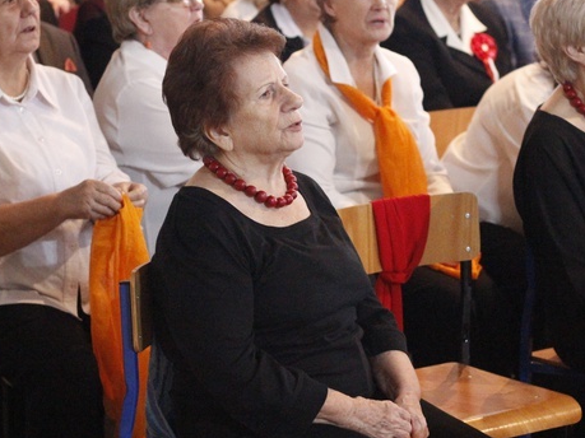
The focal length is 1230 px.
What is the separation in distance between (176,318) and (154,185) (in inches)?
46.5

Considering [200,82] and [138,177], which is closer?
[200,82]

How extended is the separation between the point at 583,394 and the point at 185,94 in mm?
1418

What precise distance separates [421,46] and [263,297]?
256cm

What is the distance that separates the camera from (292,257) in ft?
7.15

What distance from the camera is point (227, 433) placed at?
6.95 feet

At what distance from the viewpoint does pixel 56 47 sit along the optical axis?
137 inches

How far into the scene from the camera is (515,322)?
11.1 feet

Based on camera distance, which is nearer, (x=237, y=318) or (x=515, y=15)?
(x=237, y=318)

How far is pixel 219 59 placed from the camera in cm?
220

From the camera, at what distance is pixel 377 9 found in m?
3.40

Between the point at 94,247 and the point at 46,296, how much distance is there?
25cm

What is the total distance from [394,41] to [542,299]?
1.96m

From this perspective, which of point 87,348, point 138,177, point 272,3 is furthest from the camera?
point 272,3

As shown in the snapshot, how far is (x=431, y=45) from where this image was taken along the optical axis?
4555 mm

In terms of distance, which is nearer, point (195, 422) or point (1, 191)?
point (195, 422)

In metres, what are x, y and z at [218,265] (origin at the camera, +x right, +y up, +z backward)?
(-0.13, -0.08, -2.09)

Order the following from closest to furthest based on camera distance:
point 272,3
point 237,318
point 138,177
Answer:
point 237,318
point 138,177
point 272,3

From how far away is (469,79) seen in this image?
4.55 meters

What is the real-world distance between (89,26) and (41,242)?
1.56 meters

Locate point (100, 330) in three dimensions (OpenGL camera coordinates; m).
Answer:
(-0.41, -0.24, -2.63)

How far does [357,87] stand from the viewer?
3402mm

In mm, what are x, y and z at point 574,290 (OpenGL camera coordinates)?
(609, -156, -2663)
